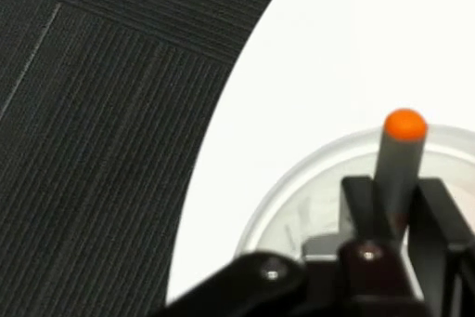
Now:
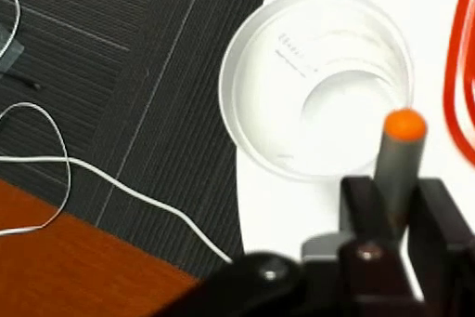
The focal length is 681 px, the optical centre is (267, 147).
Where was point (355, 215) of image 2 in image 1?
on the gripper
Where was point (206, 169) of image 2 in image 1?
[26, 294]
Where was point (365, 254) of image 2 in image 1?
on the gripper
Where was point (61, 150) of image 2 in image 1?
out of view
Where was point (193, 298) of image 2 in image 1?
on the gripper
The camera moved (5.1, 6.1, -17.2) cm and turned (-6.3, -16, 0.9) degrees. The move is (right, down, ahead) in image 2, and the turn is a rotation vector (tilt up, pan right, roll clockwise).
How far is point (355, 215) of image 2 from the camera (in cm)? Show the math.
Same point in image 1: it moves with the camera, so can't triangulate
Depth ≈ 14.8 cm
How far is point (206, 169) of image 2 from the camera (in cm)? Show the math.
Same point in image 1: (26, 294)
Lens distortion: small
Without the rotation = (26, 294) rotated by (6.3, 16, -0.9) degrees = (229, 213)
Disparity in y = 213 − 169 = 44 px
Pixels from centre = 213 − 147 = 66 px
Depth = (focal length × move down − pixels from centre × move ahead) ÷ disparity = (681 × 6.1 − 66 × (-17.2)) ÷ 44 = (4154.1 − (-1135.2)) ÷ 44 = 5289.3 ÷ 44 = 120.2 cm
